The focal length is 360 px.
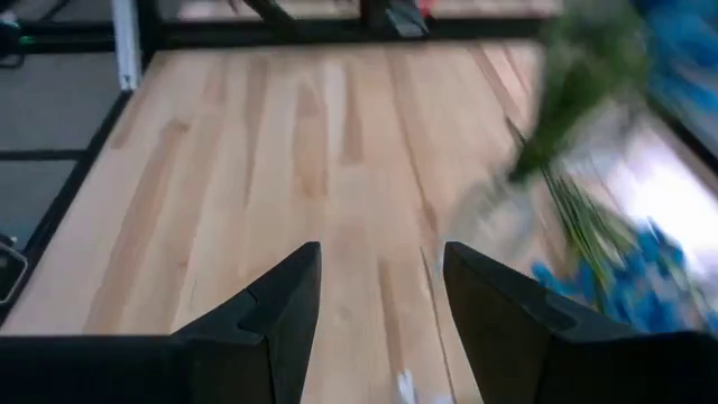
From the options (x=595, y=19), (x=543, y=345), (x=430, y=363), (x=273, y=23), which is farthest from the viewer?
(x=273, y=23)

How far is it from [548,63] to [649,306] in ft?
0.801

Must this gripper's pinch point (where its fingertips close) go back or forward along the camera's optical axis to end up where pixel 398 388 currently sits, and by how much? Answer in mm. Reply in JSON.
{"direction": "forward", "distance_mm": 162}

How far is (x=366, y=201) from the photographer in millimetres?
393

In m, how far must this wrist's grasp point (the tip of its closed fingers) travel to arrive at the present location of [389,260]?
0.240

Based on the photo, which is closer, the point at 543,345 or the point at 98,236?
the point at 543,345

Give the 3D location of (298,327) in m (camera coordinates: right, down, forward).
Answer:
(-0.012, 0.027, 0.077)

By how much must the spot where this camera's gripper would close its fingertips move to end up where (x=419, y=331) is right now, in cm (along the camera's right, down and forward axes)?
(4.2, 9.2, 19.1)

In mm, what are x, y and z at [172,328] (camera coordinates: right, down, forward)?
(-153, 108, 301)

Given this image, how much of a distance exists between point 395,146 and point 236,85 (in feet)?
0.870

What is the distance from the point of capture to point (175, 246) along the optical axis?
354 mm

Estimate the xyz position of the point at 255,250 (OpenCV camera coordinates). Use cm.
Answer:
(-9.7, 5.0, 35.0)

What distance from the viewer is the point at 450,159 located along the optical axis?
1.433ft

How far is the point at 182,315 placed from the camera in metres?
0.308

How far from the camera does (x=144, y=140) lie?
1.494ft

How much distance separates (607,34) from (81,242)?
445mm

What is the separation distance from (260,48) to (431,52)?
0.950 ft

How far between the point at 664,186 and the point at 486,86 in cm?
25.8

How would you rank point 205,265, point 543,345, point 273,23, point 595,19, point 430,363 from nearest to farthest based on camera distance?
point 543,345, point 595,19, point 430,363, point 205,265, point 273,23

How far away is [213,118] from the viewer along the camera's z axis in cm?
48.5

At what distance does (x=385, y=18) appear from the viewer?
59.3cm

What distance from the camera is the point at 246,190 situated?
401 mm

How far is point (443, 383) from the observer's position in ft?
0.899

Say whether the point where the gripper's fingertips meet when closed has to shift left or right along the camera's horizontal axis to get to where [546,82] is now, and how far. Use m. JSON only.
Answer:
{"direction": "right", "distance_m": 0.085}

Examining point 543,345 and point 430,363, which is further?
point 430,363

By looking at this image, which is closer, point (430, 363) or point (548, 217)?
point (430, 363)

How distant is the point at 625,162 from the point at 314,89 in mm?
418
